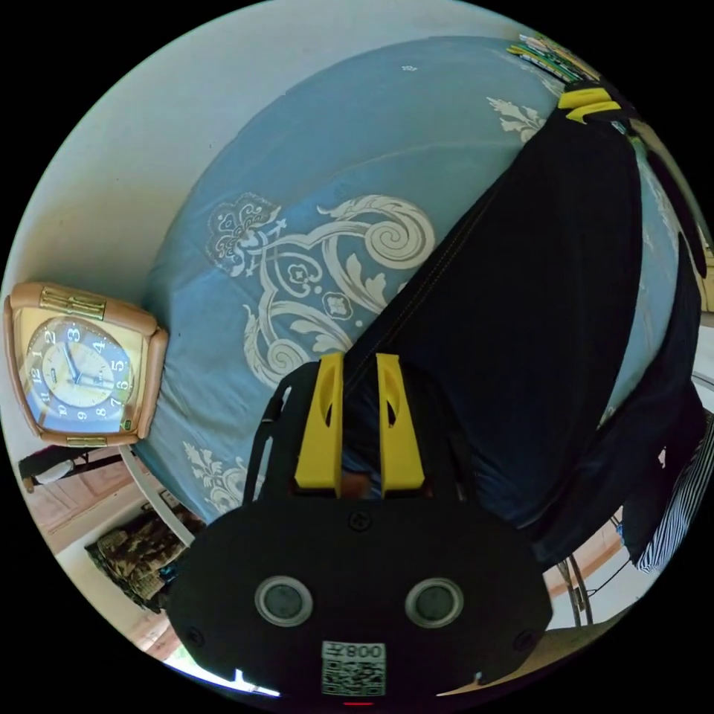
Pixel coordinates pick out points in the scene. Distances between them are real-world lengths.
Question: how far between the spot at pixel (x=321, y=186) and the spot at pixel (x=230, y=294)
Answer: Roughly 14.8 centimeters.

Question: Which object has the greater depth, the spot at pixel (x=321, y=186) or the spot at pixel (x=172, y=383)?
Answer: The more distant is the spot at pixel (x=172, y=383).

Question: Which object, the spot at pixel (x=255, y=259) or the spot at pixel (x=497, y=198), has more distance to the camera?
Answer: The spot at pixel (x=255, y=259) is the more distant one.

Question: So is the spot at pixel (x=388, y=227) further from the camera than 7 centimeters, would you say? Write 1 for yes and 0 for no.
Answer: 1

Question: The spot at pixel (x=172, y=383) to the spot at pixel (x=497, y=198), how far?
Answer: My estimate is 47.0 centimeters.

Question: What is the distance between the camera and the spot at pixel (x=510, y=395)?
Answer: It's roughly 15.2 centimeters from the lens.

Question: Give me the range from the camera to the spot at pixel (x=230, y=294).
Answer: About 19.8 centimeters.

